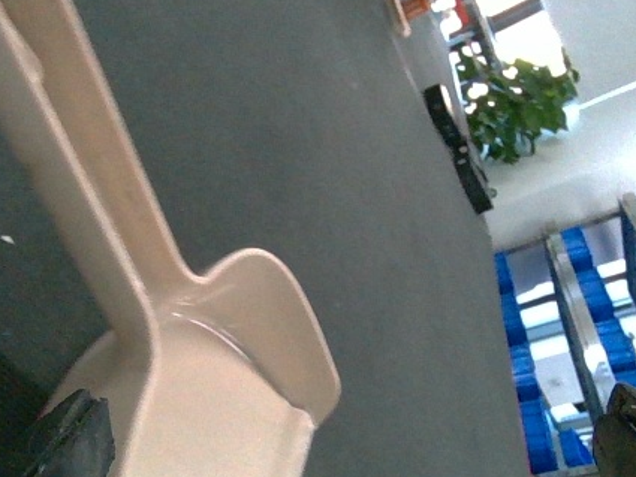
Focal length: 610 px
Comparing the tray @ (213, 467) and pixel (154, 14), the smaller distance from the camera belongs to the tray @ (213, 467).
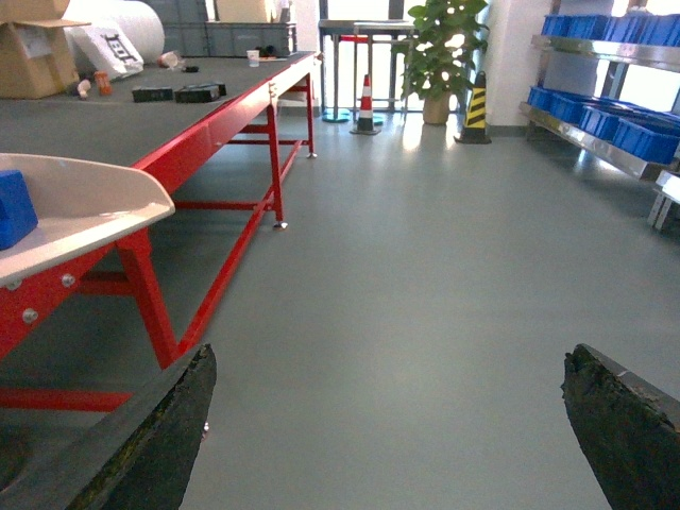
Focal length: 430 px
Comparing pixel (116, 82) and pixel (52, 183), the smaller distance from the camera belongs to pixel (52, 183).
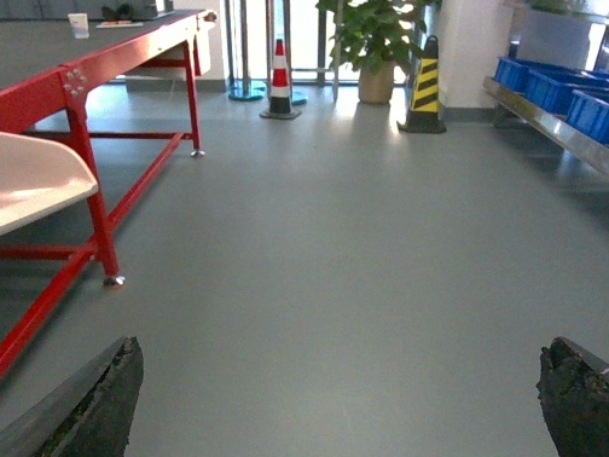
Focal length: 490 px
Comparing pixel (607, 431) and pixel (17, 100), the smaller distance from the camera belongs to pixel (607, 431).
